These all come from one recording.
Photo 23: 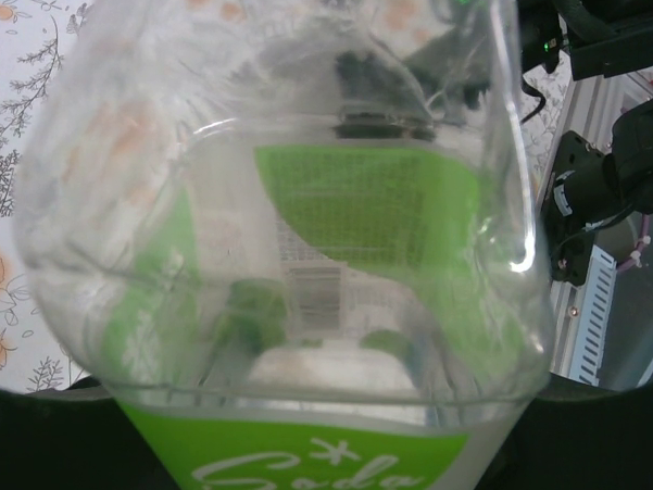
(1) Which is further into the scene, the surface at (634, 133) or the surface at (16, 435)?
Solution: The surface at (634, 133)
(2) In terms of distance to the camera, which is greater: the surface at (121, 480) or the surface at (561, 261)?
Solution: The surface at (561, 261)
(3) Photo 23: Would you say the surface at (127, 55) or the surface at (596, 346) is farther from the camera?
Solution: The surface at (596, 346)
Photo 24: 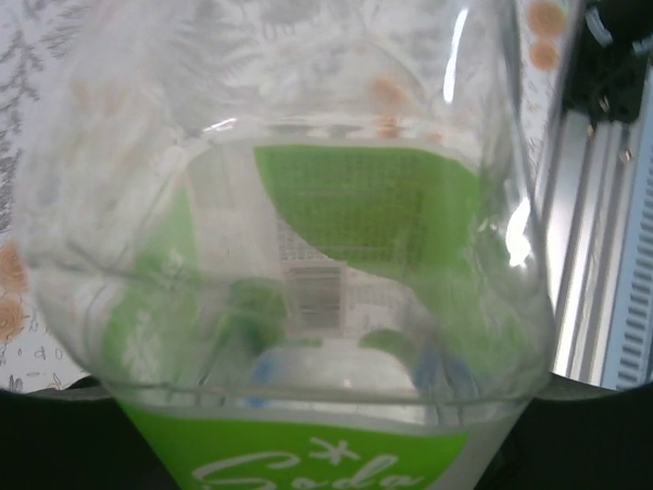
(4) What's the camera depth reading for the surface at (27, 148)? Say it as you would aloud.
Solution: Thirty-four centimetres
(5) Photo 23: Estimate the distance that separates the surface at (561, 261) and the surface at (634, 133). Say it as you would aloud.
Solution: Fourteen centimetres
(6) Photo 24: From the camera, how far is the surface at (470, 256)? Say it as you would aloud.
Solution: Thirty-four centimetres
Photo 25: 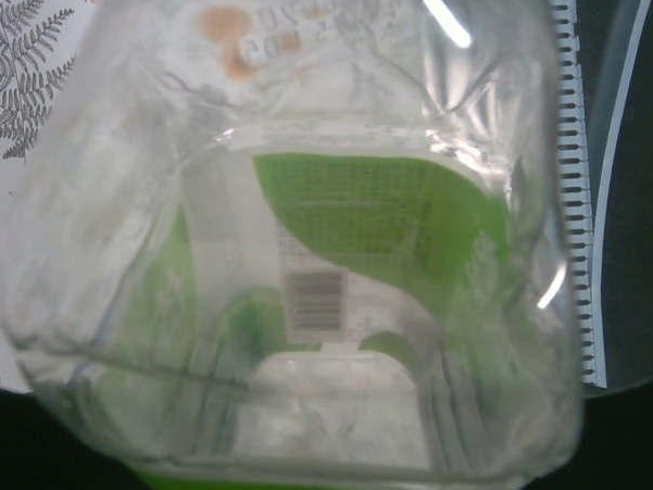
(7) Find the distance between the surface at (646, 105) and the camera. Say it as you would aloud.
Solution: Thirty-four centimetres
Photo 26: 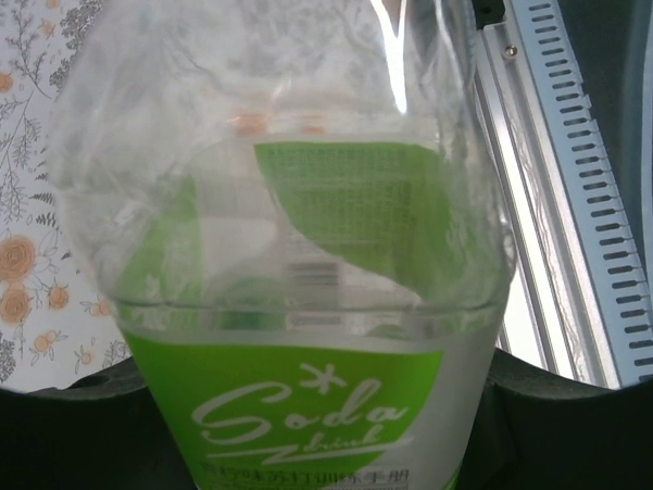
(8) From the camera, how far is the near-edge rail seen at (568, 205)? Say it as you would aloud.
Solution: Thirty-three centimetres
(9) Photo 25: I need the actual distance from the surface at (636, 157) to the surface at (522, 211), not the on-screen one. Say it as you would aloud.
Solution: Ten centimetres
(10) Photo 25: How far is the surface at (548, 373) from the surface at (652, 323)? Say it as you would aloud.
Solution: Nine centimetres
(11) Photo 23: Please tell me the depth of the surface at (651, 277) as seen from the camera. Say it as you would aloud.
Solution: Fifty-one centimetres
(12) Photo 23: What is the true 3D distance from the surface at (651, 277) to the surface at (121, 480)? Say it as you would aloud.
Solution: Sixty-three centimetres
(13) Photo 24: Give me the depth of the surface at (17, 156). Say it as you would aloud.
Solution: Thirty-three centimetres
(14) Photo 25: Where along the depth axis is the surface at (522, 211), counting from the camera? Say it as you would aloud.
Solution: Thirty-four centimetres
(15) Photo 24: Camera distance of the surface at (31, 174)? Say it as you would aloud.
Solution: Thirty-three centimetres
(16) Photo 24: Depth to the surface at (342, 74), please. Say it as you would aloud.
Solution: Thirty-six centimetres
